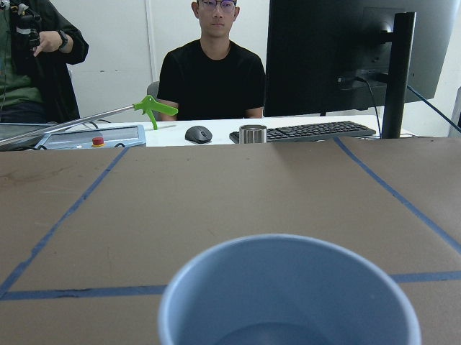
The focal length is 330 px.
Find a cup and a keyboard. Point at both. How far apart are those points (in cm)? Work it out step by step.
Cup: at (250, 133), depth ≈ 67.3 cm
Keyboard: at (312, 132), depth ≈ 102.7 cm
Gap across the image ≈ 21.8 cm
Depth gap = 102.7 − 67.3 = 35.4 cm
Distance = √(gap across the image² + depth gap²) = √(21.8² + 35.4²) = 41.6 cm
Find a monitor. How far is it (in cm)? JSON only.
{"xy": [327, 43], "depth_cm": 68.1}
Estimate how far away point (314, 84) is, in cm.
70.7
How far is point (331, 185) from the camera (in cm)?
45.4
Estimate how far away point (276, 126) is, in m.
1.162
